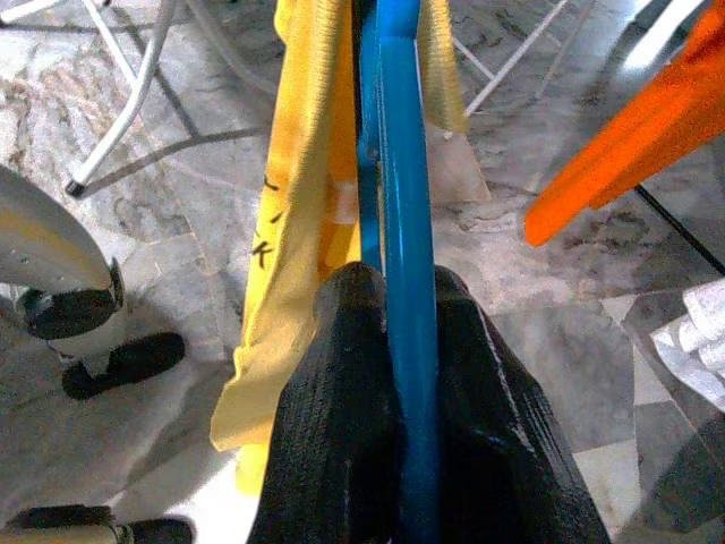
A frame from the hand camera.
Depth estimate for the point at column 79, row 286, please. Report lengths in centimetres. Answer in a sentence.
By my estimate, the point at column 79, row 286 is 46.3 cm from the camera.
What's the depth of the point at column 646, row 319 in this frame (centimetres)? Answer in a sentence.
Looking through the camera, the point at column 646, row 319 is about 99.0 cm away.
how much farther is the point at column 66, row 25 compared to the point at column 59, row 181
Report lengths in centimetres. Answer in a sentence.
Taking the point at column 59, row 181 as the reference, the point at column 66, row 25 is farther away by 21.1 cm.
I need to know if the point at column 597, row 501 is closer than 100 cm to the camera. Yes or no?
yes
